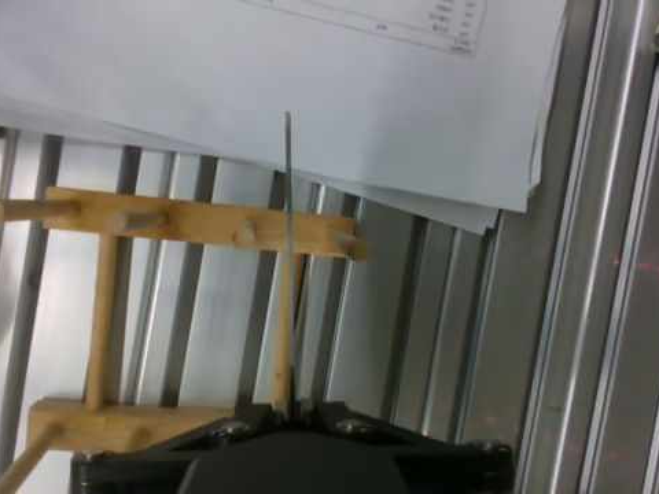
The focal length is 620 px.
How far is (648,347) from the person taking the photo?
1.174ft

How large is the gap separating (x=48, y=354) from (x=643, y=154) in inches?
13.31

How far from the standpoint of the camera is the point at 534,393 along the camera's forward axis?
35.2 centimetres

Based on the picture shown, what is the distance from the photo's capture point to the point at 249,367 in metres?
0.33

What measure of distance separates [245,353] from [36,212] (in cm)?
13.1

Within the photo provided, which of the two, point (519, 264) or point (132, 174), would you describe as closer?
point (132, 174)

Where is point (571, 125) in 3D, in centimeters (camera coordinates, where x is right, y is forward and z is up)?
(13.2, 34.6, 6.6)

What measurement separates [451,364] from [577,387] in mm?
73

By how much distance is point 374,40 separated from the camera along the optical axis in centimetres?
32.3

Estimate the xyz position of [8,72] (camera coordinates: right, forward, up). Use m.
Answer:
(-0.153, 0.292, 0.084)

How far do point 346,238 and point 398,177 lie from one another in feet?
0.15

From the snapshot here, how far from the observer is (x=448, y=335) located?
0.34 metres

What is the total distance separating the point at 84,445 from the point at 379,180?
20.0 centimetres

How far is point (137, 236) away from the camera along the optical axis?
31.5 centimetres

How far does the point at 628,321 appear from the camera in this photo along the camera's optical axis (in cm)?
35.6

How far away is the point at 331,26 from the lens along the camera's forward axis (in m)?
0.32

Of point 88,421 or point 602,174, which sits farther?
point 602,174

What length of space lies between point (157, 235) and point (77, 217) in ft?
0.13

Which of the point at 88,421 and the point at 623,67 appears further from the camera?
the point at 623,67

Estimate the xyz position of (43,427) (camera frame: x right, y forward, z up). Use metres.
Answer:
(-0.140, 0.301, -0.089)

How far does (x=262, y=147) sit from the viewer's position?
31.6 cm
